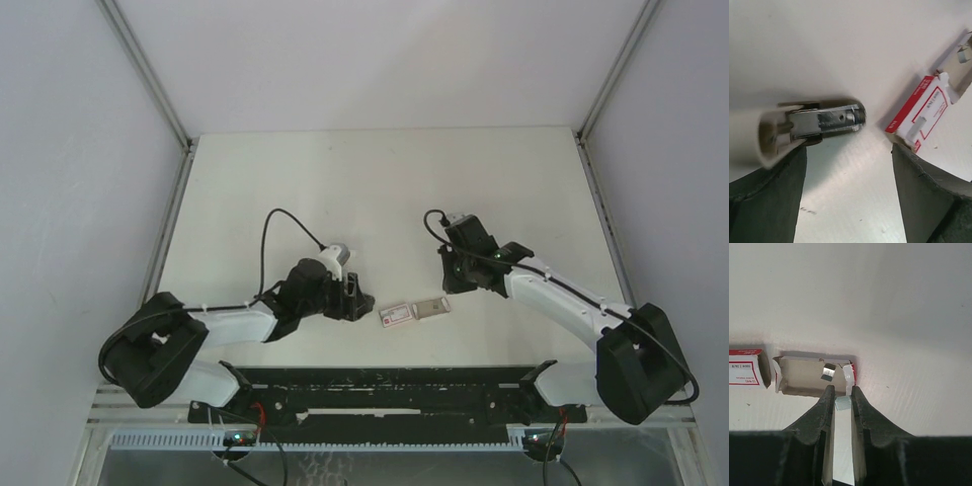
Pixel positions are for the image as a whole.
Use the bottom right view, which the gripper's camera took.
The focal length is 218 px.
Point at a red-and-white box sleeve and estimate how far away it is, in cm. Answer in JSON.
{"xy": [731, 373], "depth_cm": 21.0}
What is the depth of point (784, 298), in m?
0.195
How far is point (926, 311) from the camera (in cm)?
18.2
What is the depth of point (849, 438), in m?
0.239
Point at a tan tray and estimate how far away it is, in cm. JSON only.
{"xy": [799, 379], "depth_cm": 21.8}
